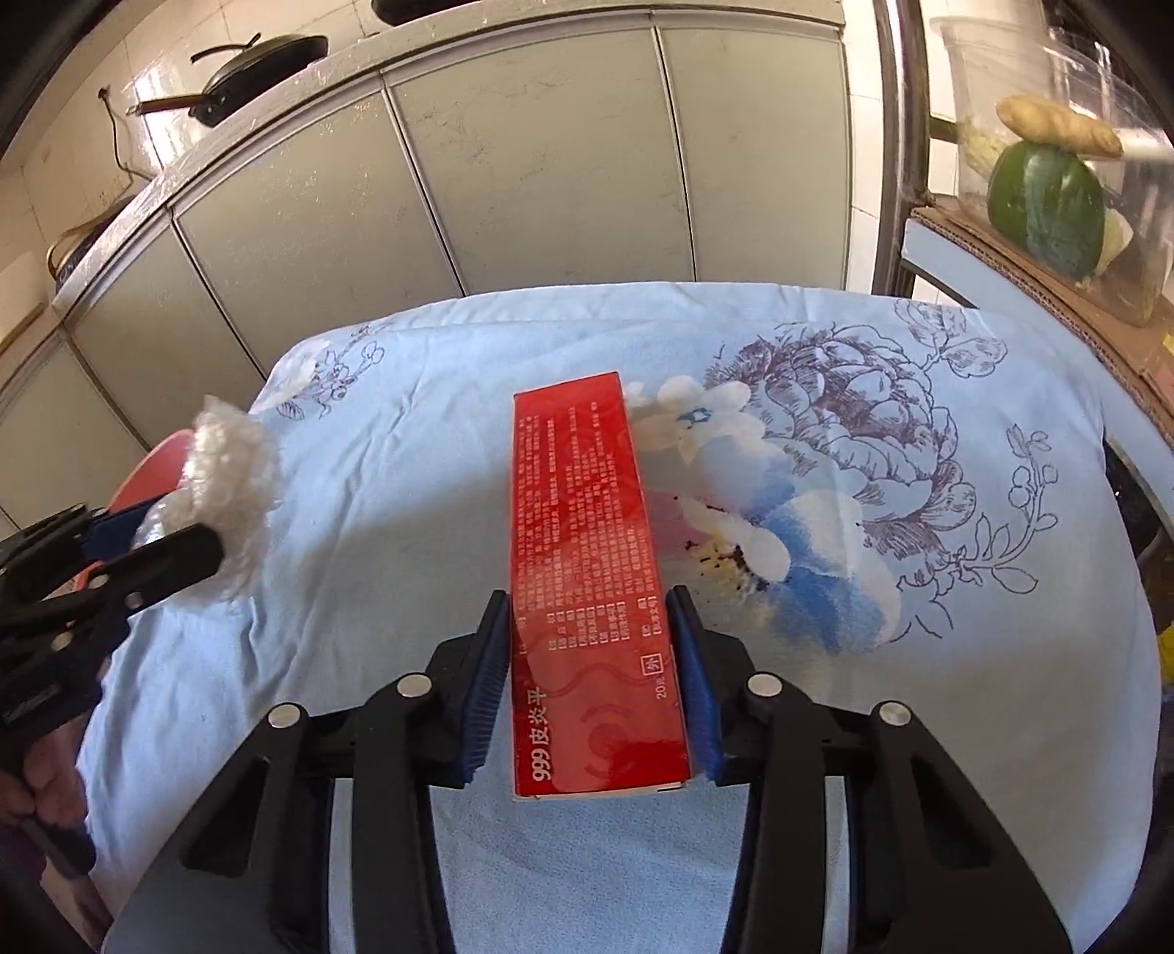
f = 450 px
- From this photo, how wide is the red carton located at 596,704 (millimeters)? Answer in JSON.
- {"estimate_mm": 38}
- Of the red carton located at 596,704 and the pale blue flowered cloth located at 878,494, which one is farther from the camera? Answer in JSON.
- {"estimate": "pale blue flowered cloth"}
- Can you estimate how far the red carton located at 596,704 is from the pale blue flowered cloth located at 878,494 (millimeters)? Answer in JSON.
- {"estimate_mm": 118}
